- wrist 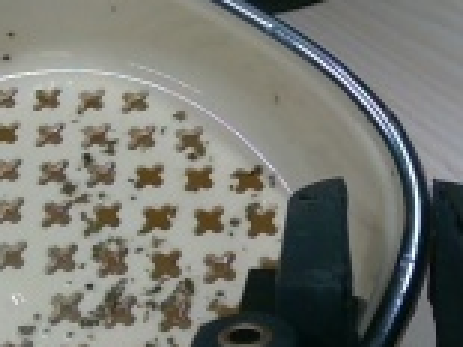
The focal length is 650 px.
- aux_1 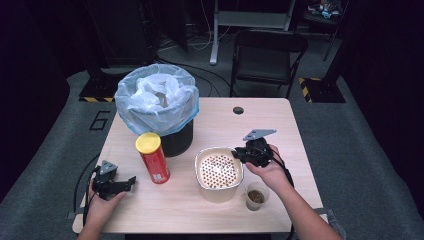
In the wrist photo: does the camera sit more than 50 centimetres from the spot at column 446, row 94 No.
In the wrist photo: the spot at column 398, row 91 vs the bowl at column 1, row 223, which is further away The spot at column 398, row 91.
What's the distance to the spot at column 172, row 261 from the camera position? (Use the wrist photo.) 12.0 centimetres.
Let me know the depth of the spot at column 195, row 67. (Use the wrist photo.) 14.3 centimetres.
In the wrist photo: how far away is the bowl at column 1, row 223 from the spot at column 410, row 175 8.5 centimetres.
